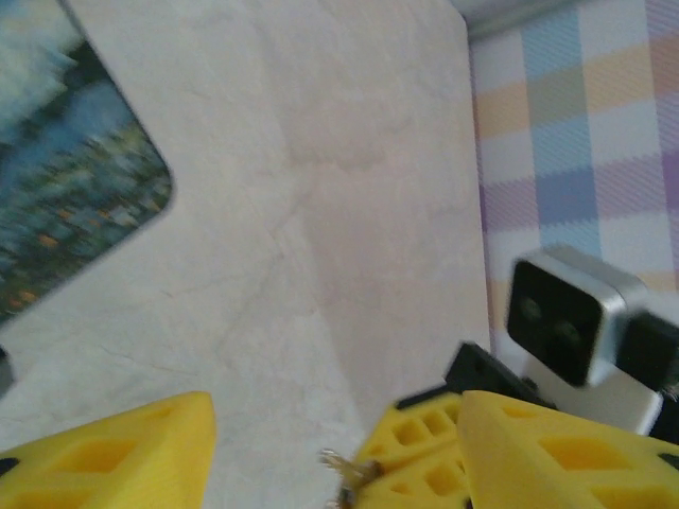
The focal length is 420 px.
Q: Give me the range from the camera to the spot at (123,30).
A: around 229 millimetres
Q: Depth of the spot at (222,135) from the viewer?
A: around 279 millimetres
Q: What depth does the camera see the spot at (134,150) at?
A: around 152 millimetres
